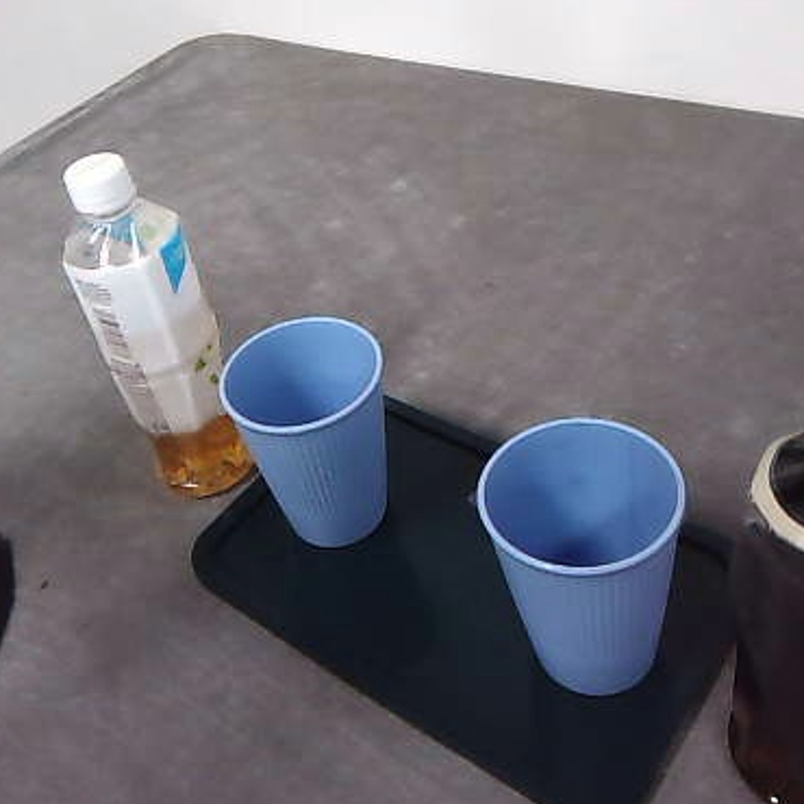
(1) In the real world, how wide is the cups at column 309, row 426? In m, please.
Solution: Approximately 0.073 m.
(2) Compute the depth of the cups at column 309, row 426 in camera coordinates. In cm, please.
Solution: Close to 46.2 cm.
